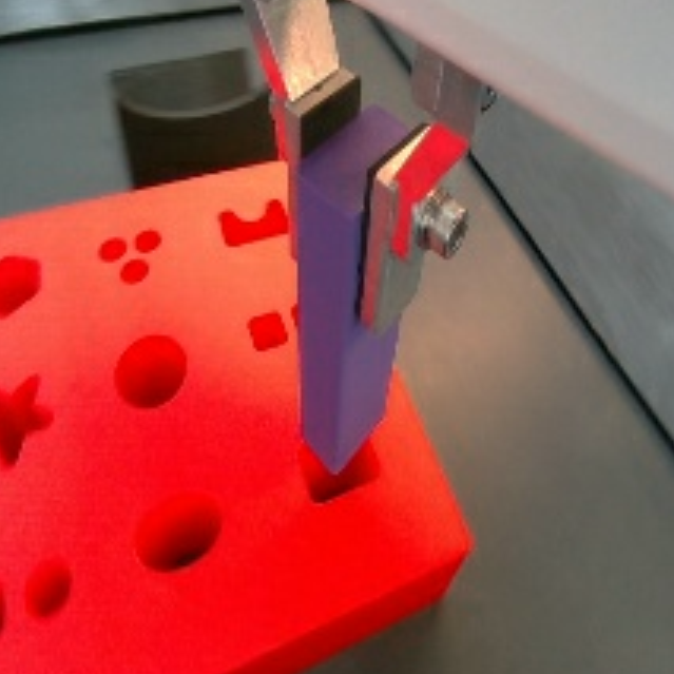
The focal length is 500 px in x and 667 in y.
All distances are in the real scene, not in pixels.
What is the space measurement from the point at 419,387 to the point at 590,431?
111mm

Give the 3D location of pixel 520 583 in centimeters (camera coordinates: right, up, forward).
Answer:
(9.8, -9.9, 26.3)

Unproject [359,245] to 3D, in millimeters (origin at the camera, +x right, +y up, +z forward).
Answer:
(5, 17, 126)

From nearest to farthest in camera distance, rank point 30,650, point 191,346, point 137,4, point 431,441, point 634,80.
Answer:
point 634,80, point 30,650, point 191,346, point 431,441, point 137,4

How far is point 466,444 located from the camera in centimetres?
30.4

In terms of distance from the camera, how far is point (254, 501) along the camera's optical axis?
0.22 metres

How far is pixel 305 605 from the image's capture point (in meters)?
0.20

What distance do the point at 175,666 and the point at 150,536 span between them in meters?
0.05

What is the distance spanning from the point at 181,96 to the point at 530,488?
355mm

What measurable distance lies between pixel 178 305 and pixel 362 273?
0.17 metres

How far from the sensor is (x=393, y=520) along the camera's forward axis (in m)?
0.22

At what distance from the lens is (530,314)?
0.36m

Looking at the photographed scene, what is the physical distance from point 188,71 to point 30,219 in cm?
18.7

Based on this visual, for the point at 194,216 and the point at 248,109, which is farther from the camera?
the point at 248,109

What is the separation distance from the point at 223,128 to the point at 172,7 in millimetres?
239

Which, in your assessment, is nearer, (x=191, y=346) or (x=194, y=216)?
(x=191, y=346)

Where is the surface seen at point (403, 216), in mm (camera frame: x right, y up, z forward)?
(14, 19, 109)

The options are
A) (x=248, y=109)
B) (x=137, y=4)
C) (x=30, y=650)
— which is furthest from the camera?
(x=137, y=4)

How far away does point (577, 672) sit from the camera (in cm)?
24.3

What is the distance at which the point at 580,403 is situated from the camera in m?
0.33

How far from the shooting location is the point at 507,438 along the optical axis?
0.31m

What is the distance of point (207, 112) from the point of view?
353mm

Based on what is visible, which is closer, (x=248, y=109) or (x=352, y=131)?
(x=352, y=131)
